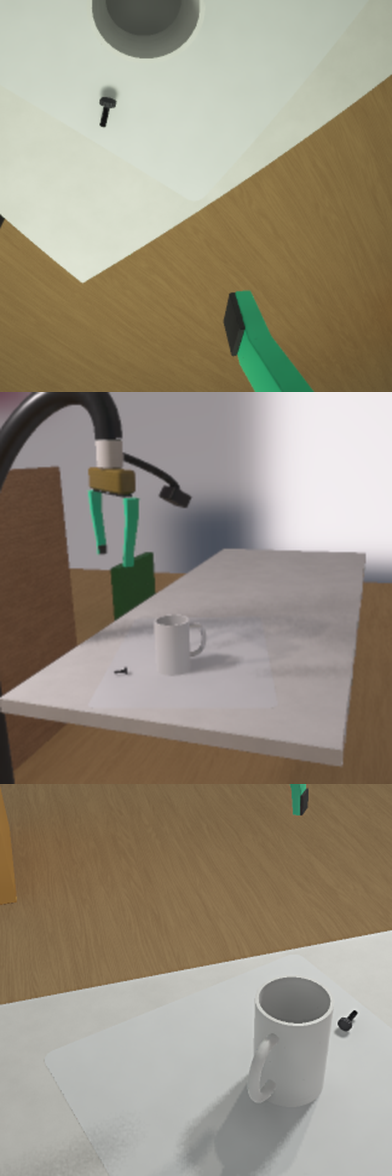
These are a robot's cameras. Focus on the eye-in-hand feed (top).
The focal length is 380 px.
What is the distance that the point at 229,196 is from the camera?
5.007 feet

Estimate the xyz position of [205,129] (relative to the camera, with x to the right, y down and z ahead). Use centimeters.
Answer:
(0.9, -5.9, 34.0)

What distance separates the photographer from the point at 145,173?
1.169 feet

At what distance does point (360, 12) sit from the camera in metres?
0.298

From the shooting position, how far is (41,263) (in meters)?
1.600

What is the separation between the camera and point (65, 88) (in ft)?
0.986

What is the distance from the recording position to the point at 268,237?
167.1 cm

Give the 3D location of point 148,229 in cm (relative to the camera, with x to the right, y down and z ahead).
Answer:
(-4.9, 3.5, 39.2)

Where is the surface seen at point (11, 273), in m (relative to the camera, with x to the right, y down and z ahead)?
(-0.859, 0.378, 1.616)

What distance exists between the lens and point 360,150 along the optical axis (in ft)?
4.904

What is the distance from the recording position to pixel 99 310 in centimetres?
180.6

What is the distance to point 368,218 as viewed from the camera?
1705mm
